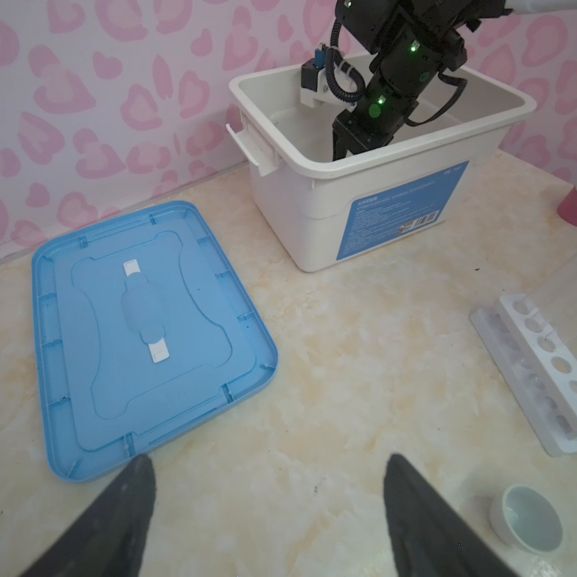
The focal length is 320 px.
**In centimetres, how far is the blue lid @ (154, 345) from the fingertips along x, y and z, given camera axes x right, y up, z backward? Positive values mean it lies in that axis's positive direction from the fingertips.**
(-13.1, -1.3, -28.9)

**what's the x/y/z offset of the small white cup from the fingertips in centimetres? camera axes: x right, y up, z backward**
(22.0, -13.4, -17.5)

